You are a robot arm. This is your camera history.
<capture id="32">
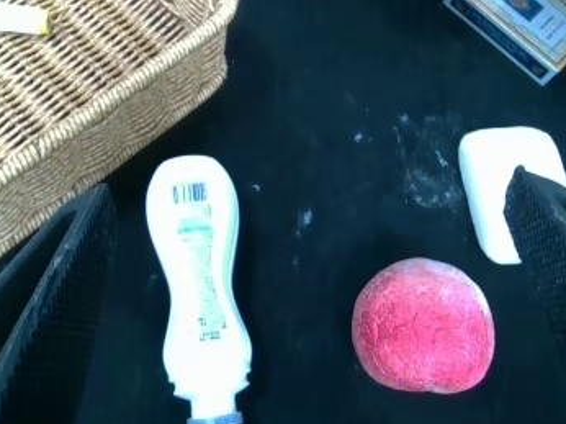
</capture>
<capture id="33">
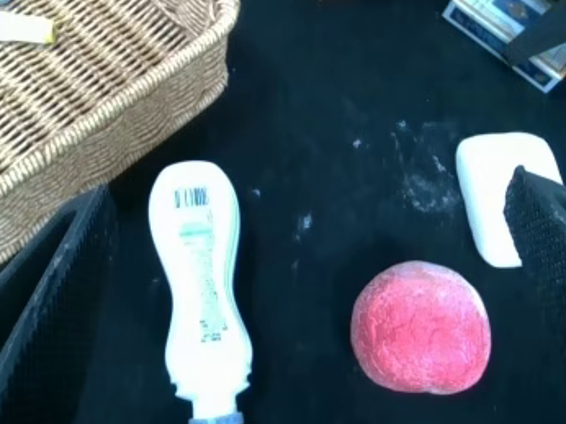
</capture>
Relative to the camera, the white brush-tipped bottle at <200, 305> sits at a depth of twenty-six centimetres.
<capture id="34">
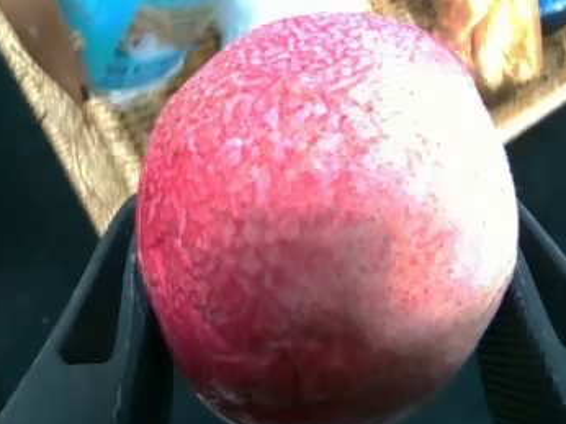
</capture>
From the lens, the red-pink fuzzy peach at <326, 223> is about seven centimetres away.
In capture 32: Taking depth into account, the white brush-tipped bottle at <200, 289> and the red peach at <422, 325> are eleven centimetres apart.
